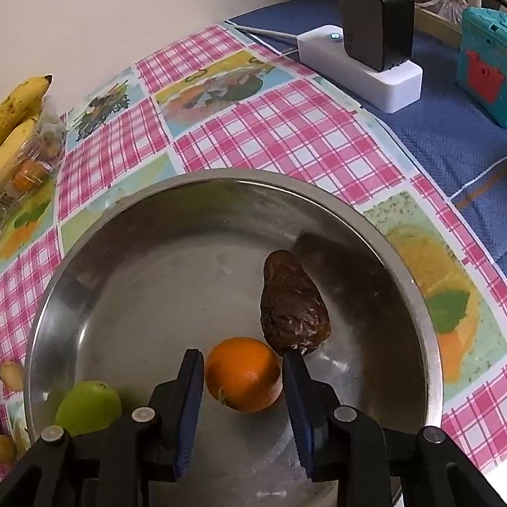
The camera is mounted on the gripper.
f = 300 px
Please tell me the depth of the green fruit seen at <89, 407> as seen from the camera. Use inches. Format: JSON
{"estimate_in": 5.4}

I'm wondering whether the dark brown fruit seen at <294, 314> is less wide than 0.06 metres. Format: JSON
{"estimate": true}

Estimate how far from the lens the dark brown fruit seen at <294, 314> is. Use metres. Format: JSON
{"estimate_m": 0.123}

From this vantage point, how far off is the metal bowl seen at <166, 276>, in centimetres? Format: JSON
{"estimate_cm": 18.5}

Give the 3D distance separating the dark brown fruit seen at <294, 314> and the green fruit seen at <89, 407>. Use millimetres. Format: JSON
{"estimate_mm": 117}

